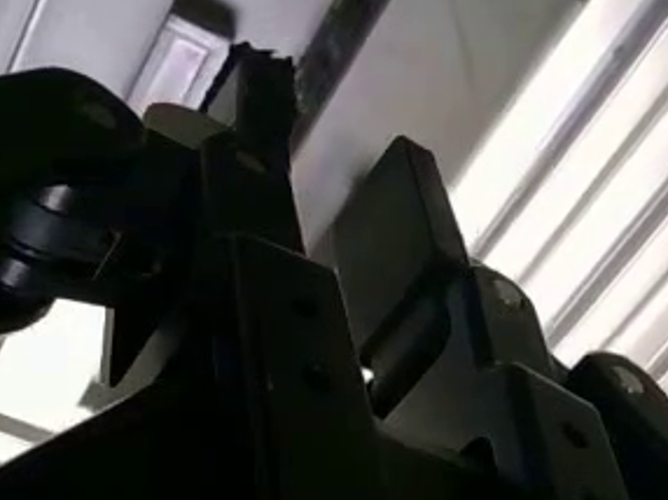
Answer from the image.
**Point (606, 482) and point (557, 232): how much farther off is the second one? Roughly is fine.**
191 mm

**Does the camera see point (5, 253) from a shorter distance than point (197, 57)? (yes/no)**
yes

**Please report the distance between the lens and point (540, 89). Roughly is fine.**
253 mm

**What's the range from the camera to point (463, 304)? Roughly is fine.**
115 mm

